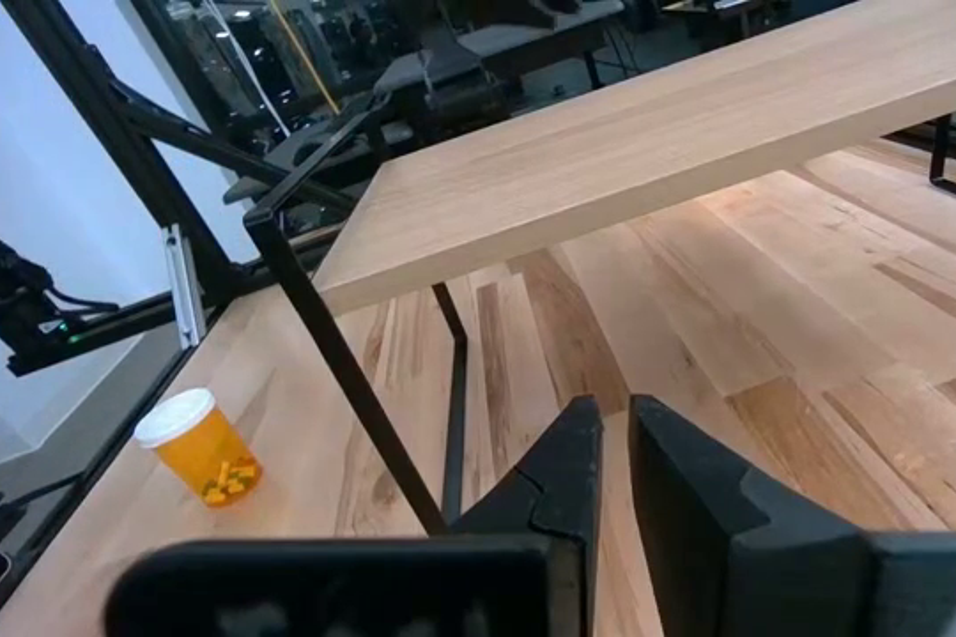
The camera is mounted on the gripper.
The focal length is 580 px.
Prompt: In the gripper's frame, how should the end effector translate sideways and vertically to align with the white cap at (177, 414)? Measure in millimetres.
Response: 240 millimetres left, 116 millimetres down

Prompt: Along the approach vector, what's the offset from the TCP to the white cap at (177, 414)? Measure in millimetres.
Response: 200 millimetres

